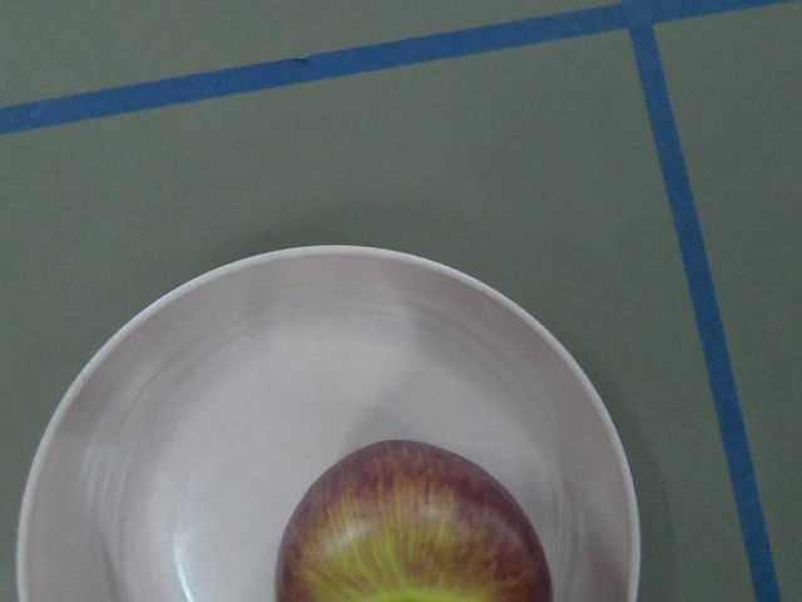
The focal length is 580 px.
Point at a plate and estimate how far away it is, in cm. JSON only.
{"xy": [291, 358], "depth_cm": 21.1}
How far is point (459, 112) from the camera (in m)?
0.227
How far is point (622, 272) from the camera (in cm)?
22.9
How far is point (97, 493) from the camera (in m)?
0.199
